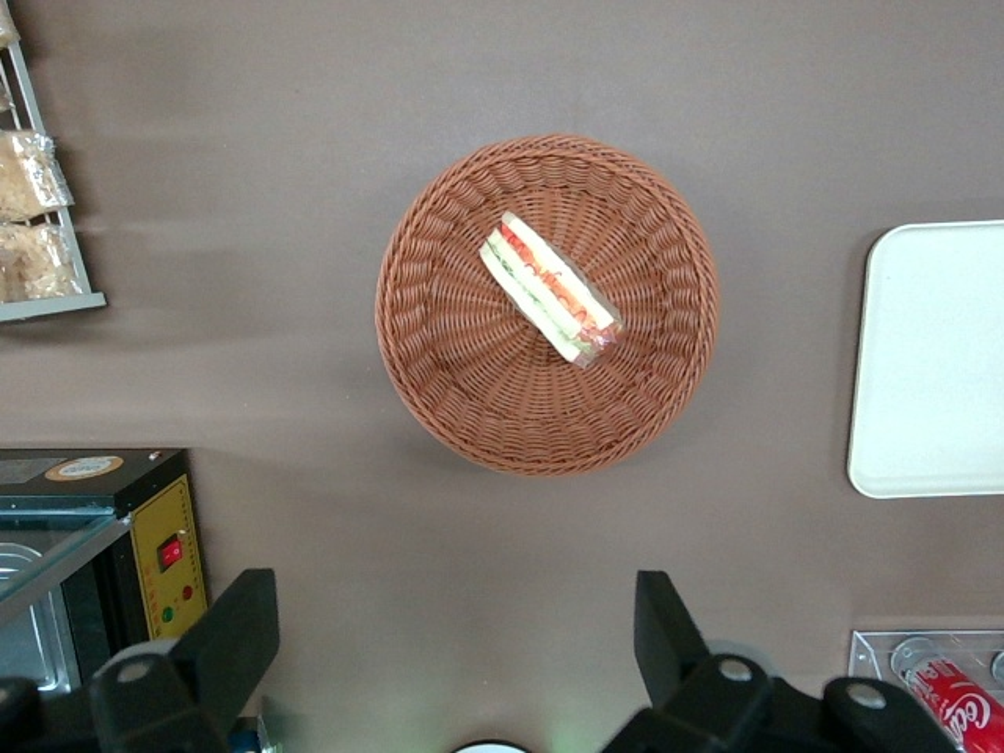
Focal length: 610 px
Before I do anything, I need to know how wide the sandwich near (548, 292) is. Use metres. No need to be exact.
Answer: 0.05 m
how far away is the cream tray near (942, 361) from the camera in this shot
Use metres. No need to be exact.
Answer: 0.58 m
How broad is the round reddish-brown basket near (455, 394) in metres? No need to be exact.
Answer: 0.29 m
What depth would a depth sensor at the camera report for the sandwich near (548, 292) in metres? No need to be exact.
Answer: 0.47 m
